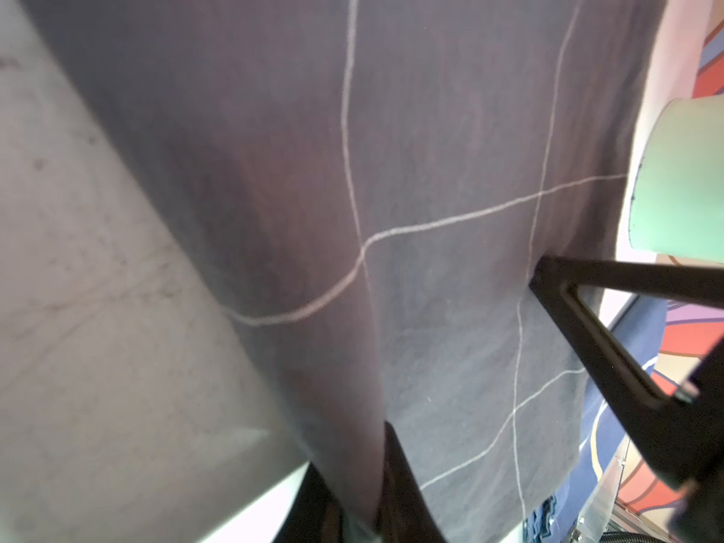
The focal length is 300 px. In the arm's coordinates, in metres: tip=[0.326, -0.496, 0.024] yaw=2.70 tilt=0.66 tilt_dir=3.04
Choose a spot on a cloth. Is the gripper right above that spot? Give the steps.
Cloth: pixel (440, 141)
Going straight down, the gripper lands at: (345, 426)
Error right in the picture: about 0.019 m
Error up in the picture: about 0.082 m
Picture right, in the arm's axes = (cos(yaw), sin(yaw)) = (cos(2.70), sin(2.70)) = (-0.904, 0.427)
Picture up, in the arm's axes = (-sin(yaw), cos(yaw)) = (-0.427, -0.904)
Move = error right * picture right + error up * picture up = 0.019 * (-0.904, 0.427) + 0.082 * (-0.427, -0.904) = (-0.052, -0.066) m
Goal = tip + move = (0.326, -0.496) + (-0.052, -0.066) = (0.274, -0.562) m
Length of the move = sqrt((-0.052)^2 + (-0.066)^2) = 0.084 m
Lined up (within 0.02 m)? 0.084 >= 0.02, so no
